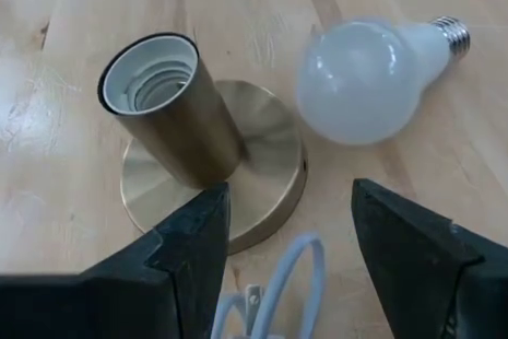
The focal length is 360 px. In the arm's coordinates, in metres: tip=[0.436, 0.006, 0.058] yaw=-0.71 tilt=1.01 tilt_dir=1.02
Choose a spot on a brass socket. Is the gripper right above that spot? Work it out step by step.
Brass socket: at (197, 142)
Spot straight below the gripper: (320, 261)
Gap right in the image ≈ -0.039 m
Gap up in the image ≈ 0.032 m
Image right, in the arm's axes = (cos(yaw), sin(yaw)) = (cos(-0.71), sin(-0.71)) = (0.758, -0.652)
Image up, in the arm's axes = (-sin(yaw), cos(yaw)) = (0.652, 0.758)
Move = gap right × image right + gap up × image up = -0.039 × (0.758, -0.652) + 0.032 × (0.652, 0.758) = (-0.009, 0.050) m
Target = tip + move = (0.436, 0.006) + (-0.009, 0.050) = (0.427, 0.056) m
Distance to move = √((-0.009)² + 0.050²) = 0.051 m
Lined up (within 0.02 m)? 0.051 ≥ 0.02, so no
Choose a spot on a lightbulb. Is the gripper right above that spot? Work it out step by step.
Lightbulb: at (364, 76)
Spot straight below the gripper: (320, 261)
Gap right in the image ≈ 0.029 m
Gap up in the image ≈ 0.061 m
Image right, in the arm's axes = (cos(yaw), sin(yaw)) = (cos(-0.71), sin(-0.71)) = (0.758, -0.652)
Image up, in the arm's axes = (-sin(yaw), cos(yaw)) = (0.652, 0.758)
Move = gap right × image right + gap up × image up = 0.029 × (0.758, -0.652) + 0.061 × (0.652, 0.758) = (0.062, 0.027) m
Target = tip + move = (0.436, 0.006) + (0.062, 0.027) = (0.498, 0.033) m
Distance to move = √(0.062² + 0.027²) = 0.068 m
Lined up (within 0.02 m)? 0.068 ≥ 0.02, so no
